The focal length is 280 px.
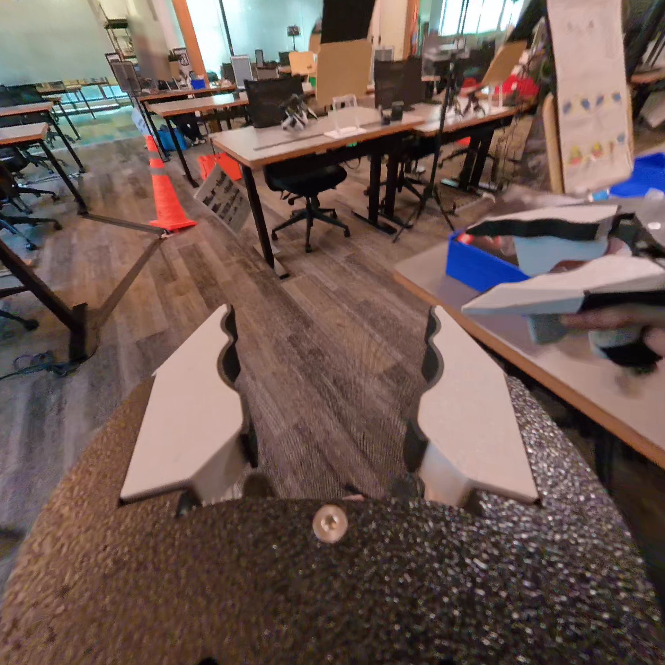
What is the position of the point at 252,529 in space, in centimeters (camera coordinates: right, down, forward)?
(-1.4, 3.5, 4.9)

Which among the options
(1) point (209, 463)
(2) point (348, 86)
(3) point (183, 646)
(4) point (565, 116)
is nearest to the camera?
(3) point (183, 646)

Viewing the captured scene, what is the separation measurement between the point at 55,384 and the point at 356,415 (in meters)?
1.588

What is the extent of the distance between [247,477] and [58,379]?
2.046 m

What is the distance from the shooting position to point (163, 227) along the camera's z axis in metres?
2.559

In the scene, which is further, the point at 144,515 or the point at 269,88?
the point at 269,88

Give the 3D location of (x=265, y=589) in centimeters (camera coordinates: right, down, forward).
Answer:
(-1.0, 3.9, 4.3)

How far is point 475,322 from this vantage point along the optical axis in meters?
0.611

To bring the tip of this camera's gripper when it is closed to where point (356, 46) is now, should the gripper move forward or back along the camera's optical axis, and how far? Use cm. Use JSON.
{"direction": "forward", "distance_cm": 126.2}

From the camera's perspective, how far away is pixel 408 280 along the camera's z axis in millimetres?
735

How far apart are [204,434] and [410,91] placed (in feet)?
10.905

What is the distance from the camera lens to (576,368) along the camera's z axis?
51.8 cm

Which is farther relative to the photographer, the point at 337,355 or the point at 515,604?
the point at 337,355

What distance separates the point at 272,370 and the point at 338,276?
2.947 feet

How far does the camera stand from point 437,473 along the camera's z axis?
67 millimetres

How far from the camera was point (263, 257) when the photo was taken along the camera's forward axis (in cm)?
225.2

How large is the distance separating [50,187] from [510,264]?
5.601 meters

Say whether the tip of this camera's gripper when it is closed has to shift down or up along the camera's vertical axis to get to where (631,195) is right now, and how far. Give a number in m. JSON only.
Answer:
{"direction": "up", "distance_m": 0.443}

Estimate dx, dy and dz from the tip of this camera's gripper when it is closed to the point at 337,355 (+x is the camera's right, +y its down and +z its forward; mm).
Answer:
(29, 138, 1364)

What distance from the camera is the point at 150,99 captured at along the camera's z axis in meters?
4.124

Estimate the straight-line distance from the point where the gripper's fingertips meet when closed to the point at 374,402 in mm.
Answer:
1225

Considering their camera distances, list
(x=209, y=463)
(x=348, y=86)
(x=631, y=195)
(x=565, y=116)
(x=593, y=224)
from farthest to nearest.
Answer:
(x=348, y=86)
(x=631, y=195)
(x=565, y=116)
(x=593, y=224)
(x=209, y=463)

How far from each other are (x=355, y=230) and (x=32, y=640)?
264.0 centimetres

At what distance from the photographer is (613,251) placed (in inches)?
8.54

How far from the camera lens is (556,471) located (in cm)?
6.3

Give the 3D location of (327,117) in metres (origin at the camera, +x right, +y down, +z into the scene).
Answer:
(-0.036, -1.543, 2.003)

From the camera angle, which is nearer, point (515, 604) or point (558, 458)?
point (515, 604)
